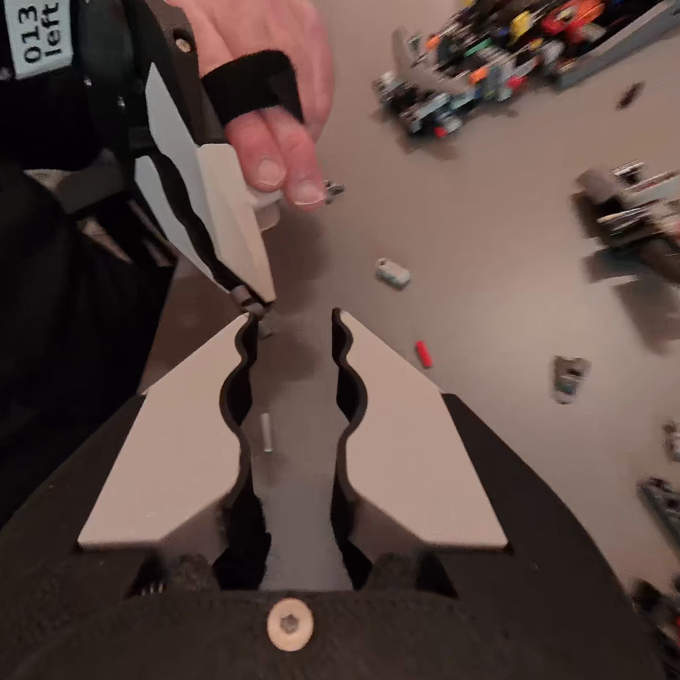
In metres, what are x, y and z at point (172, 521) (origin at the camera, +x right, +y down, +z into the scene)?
(-0.028, 0.030, 0.061)

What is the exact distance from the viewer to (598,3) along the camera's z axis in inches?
11.81

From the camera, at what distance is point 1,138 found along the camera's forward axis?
0.28 m

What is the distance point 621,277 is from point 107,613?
257mm

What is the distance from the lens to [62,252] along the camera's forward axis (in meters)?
0.27

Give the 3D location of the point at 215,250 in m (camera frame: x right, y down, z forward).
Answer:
(-0.054, -0.037, 0.161)

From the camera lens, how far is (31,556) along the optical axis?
0.176 feet

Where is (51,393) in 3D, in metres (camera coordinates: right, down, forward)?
(-0.186, 0.034, 0.229)

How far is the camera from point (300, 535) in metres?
0.20

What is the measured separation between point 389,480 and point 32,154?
413mm

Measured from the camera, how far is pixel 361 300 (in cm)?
26.0

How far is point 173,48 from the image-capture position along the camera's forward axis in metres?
0.14

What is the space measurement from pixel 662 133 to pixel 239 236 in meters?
0.26

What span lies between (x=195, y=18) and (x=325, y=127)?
0.20 m

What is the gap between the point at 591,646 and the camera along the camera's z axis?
5.4cm

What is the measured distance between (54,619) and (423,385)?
3.27 inches

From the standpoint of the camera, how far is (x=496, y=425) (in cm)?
20.3
